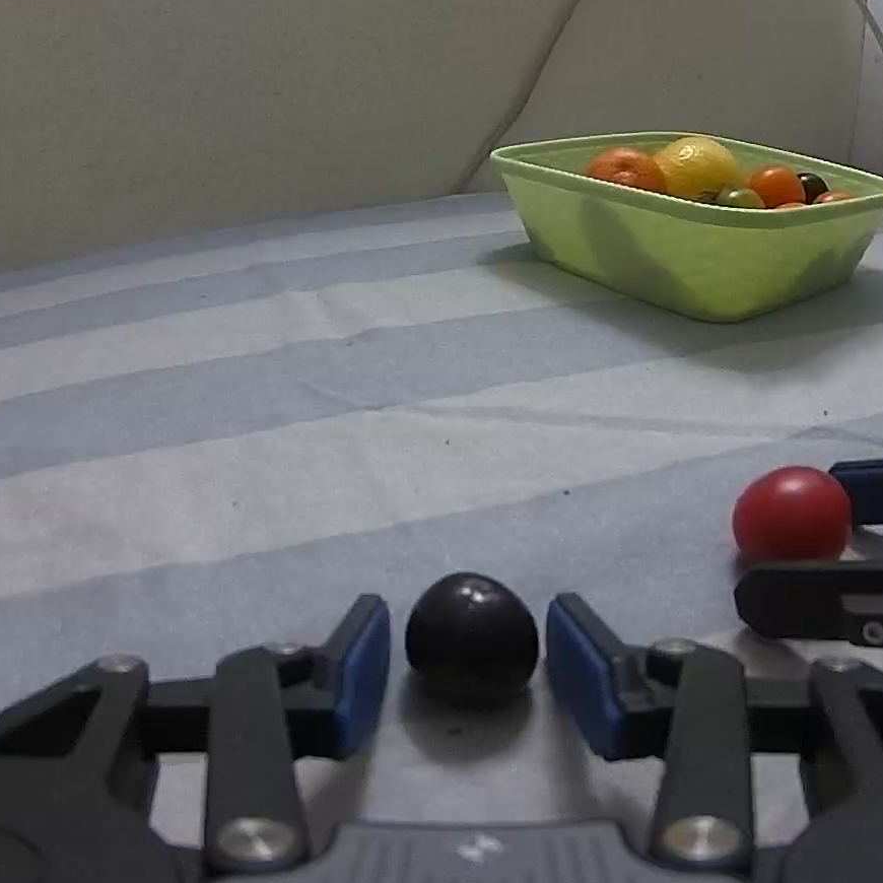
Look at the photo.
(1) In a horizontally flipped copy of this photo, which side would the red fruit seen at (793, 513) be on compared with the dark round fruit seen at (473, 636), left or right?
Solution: left
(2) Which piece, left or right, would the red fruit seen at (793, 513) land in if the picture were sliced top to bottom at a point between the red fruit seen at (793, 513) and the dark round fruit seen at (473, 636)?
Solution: right
